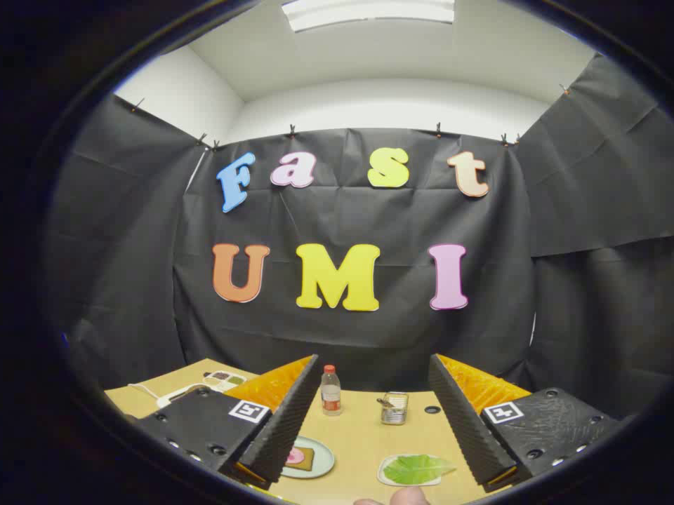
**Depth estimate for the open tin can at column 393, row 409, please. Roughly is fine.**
49 cm

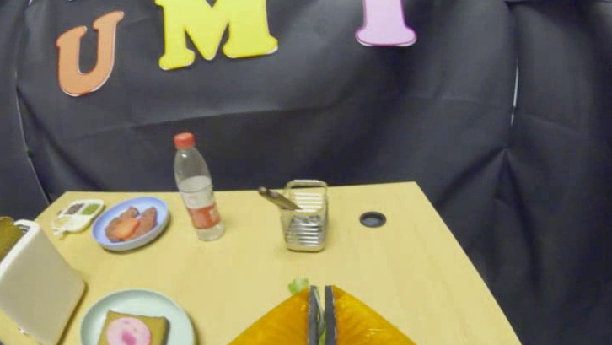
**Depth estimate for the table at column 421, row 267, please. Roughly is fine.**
39 cm

